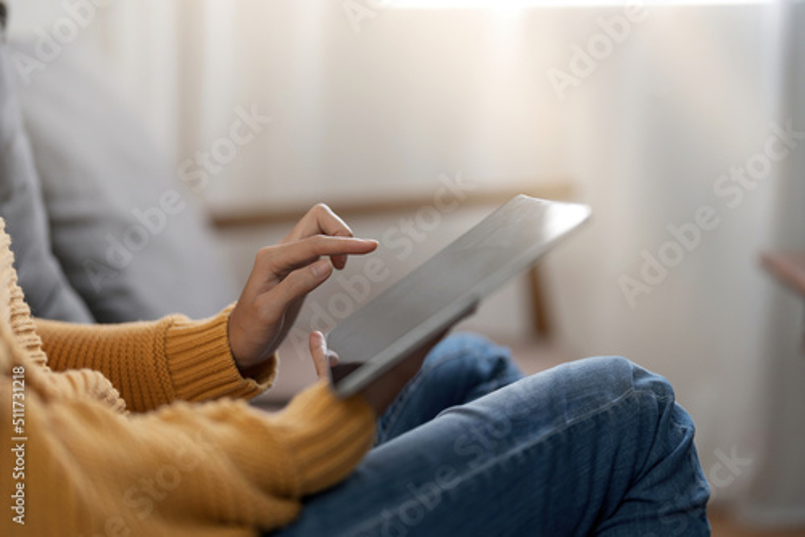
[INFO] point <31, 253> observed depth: 154 cm.
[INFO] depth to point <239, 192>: 225 cm.
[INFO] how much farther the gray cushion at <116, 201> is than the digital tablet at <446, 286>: 61 cm.
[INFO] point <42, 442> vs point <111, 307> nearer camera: Point <42, 442>.
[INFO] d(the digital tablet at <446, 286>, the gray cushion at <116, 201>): 72 cm.
